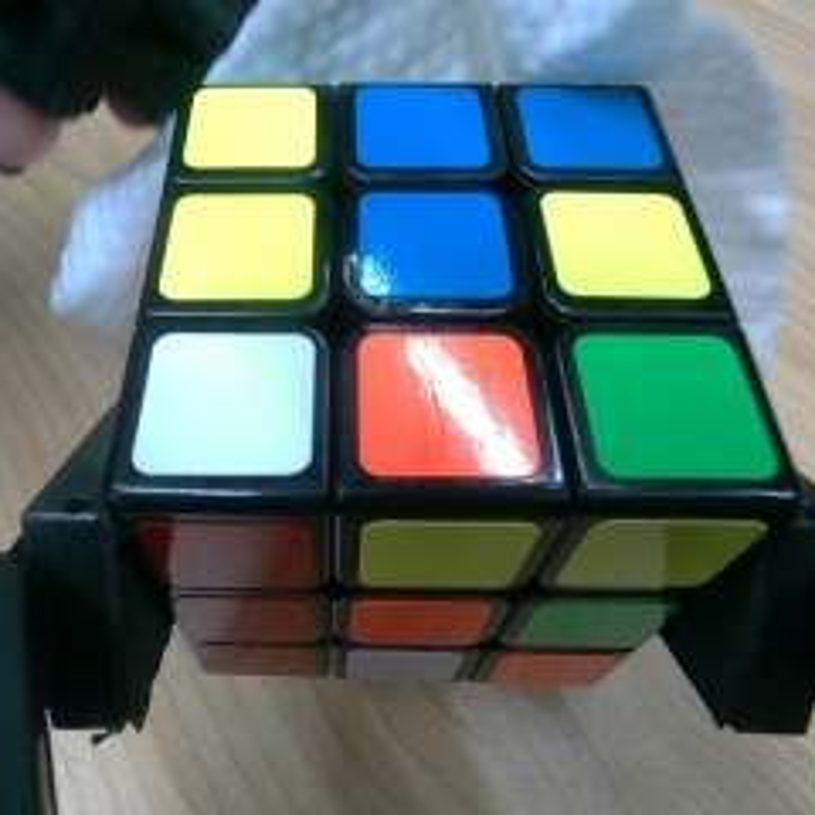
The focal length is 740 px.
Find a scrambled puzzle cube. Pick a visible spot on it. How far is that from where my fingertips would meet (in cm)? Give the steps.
Where the fingertips would meet: at (386, 450), depth ≈ 11.2 cm
Scrambled puzzle cube: at (453, 466), depth ≈ 5.3 cm
Ahead = object depth - fingertip depth = 5.3 - 11.2 = -5.9 cm
Right of the fingertips ≈ 0.0 cm
Down from the fingertips ≈ -0.2 cm
Total distance = sqrt(ahead^2 + right^2 + down^2) = sqrt((-5.9)^2 + 0.0^2 + (-0.2)^2) = 5.9 cm
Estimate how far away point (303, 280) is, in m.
0.063
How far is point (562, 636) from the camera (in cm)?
7.6
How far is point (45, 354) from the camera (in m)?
0.197
